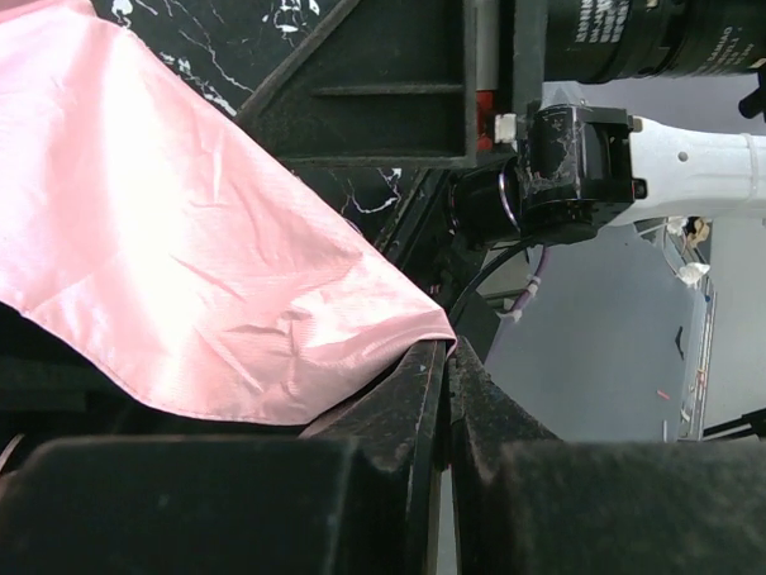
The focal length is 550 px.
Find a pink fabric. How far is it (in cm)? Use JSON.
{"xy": [117, 217], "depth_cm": 15.7}
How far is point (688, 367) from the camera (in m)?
0.774
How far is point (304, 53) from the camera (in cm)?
16.3
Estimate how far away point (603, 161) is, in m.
0.354
